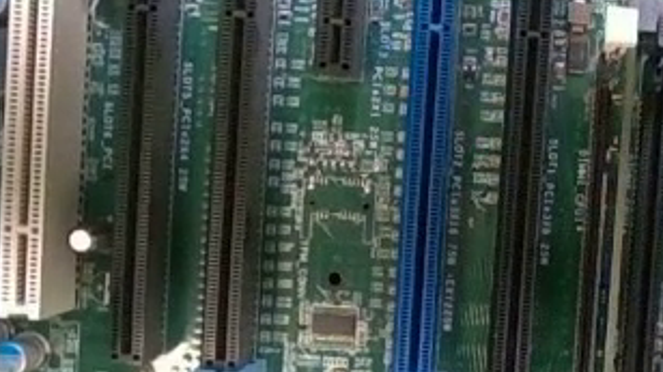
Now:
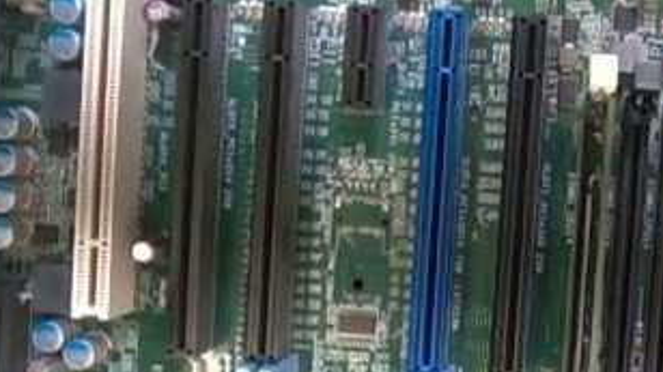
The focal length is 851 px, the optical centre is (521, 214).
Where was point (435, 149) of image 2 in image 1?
[424, 120]
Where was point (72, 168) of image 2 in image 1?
[0, 143]
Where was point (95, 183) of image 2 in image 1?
[24, 160]
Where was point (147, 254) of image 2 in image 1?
[86, 243]
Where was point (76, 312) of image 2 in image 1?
[2, 311]
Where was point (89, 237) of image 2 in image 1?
[17, 223]
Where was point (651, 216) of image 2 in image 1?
out of view
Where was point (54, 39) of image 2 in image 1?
out of view
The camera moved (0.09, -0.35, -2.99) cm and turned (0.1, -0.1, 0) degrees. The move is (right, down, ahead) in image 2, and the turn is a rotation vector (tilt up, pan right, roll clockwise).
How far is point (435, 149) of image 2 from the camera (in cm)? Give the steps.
Match in image 1: (424, 120)
Lens distortion: small
Without the rotation = (424, 120) rotated by (-0.1, 0.1, 0) degrees = (426, 122)
Parallax in y = 122 - 149 = -27 px
Pixels from centre = 122 - 214 = -92 px
Depth = (focal length · move down - pixels from centre · move ahead) / parallax = (851 · (-0.35) - (-92) · (-2.99)) / (-27) = (-297.85 - 275.08) / (-27) = -572.93 / (-27) = 21.2 cm
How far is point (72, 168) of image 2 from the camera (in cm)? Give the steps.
Match in image 1: (0, 143)
Lens distortion: small
Without the rotation = (0, 143) rotated by (-0.1, 0.1, 0) degrees = (2, 145)
Parallax in x = 2 - 72 = -70 px
Pixels from centre = 2 - 521 = -519 px
Depth = (focal length · move right - pixels from centre · move ahead) / parallax = (851 · 0.09 - (-519) · (-2.99)) / (-70) = (76.59 - 1551.81) / (-70) = -1475.22 / (-70) = 21.1 cm
